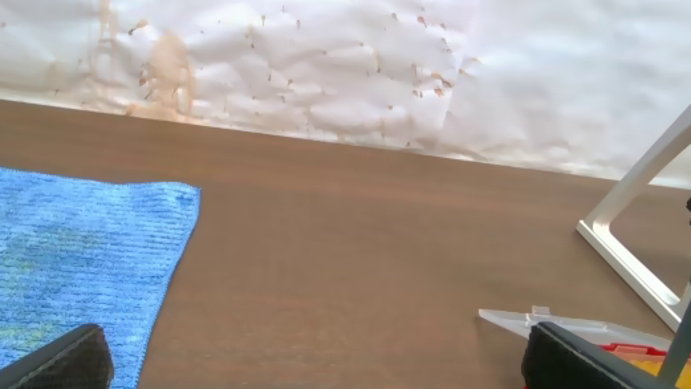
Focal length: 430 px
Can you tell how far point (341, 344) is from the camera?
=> 31.7 cm
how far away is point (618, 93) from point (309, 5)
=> 47.4 cm
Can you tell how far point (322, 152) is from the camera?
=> 59.6 cm
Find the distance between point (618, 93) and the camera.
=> 66.9 cm
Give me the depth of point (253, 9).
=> 53.7 cm
